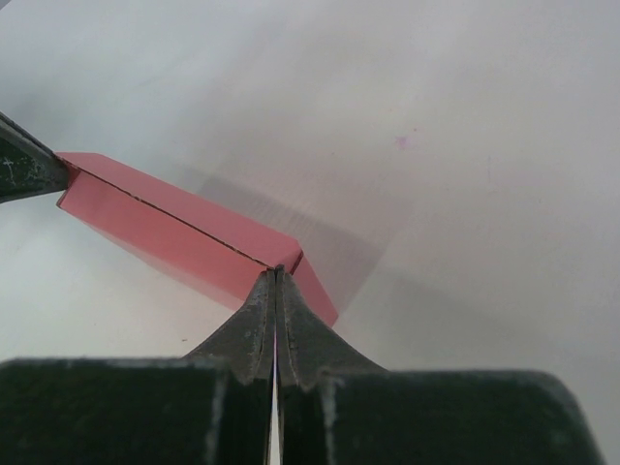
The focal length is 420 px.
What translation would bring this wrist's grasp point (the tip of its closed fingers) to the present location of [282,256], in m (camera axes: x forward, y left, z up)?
(0.001, -0.002, 0.008)

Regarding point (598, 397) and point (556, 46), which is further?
point (556, 46)

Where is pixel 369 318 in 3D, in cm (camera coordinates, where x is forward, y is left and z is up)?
(22.2, -3.1, -4.5)

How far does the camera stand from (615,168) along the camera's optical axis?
233 millimetres

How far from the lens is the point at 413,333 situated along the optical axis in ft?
0.702

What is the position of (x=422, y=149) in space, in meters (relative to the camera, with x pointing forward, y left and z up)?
(0.263, -0.069, 0.051)

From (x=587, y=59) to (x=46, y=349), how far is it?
15.14 inches

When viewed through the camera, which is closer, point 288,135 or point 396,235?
point 396,235

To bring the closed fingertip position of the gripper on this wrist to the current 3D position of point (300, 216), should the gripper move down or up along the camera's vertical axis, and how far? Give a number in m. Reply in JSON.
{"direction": "up", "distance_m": 0.027}

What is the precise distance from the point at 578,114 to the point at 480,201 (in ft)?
0.264

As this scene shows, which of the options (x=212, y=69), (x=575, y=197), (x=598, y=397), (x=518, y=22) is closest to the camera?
(x=598, y=397)

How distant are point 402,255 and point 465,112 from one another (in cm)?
10.6

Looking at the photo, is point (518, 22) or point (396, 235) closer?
point (396, 235)

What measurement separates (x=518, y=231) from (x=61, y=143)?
34.8cm

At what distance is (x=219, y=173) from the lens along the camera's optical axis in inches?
11.33

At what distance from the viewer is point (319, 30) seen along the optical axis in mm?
335

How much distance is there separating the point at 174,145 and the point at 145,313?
130 mm

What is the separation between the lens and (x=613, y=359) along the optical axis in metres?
0.192

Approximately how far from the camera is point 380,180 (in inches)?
10.19

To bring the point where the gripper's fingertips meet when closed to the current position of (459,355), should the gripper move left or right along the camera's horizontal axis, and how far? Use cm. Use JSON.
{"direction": "right", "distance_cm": 8.4}

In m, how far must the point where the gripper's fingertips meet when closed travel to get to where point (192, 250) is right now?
0.038

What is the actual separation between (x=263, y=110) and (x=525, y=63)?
177 millimetres

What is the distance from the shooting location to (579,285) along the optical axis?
8.24 inches

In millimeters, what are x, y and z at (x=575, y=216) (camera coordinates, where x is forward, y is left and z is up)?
(225, -137, 8)

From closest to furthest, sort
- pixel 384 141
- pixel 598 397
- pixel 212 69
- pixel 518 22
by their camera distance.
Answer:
pixel 598 397 → pixel 384 141 → pixel 518 22 → pixel 212 69

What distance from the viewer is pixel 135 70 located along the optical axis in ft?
1.192

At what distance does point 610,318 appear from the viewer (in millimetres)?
200
